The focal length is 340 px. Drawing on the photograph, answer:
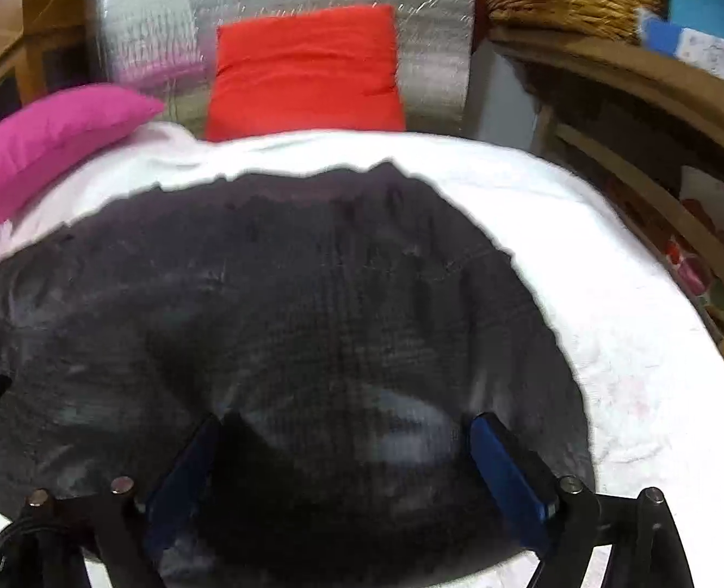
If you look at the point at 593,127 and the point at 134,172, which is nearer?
the point at 134,172

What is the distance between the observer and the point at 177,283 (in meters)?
0.169

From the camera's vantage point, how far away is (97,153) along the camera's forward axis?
35.6 cm

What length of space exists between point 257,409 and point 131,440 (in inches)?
2.23

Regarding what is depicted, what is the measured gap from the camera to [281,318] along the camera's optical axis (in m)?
0.150

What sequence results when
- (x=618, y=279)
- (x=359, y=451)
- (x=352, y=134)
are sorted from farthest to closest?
(x=352, y=134) → (x=618, y=279) → (x=359, y=451)

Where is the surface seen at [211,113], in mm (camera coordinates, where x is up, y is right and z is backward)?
(350, -278, -526)

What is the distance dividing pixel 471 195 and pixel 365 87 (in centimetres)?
36.4

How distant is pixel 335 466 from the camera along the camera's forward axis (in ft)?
0.345

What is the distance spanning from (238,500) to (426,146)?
1.550ft

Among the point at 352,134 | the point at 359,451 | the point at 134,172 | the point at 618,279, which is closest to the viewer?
the point at 359,451

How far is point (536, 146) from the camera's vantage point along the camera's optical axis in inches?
28.86

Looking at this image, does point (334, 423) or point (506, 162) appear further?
point (506, 162)

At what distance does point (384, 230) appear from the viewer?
206 mm

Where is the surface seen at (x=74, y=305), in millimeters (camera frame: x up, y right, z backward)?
(-3, -183, -156)

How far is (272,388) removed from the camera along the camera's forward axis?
0.126 metres

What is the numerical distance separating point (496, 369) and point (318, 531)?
0.327ft

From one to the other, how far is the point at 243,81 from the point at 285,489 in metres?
0.673

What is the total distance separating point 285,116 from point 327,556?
605 mm

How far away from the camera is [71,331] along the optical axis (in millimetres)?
140

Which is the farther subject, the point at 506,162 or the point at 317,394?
the point at 506,162

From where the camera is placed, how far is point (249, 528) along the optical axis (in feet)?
0.283

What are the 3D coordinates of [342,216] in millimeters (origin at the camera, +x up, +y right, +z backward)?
(51, -12, -215)
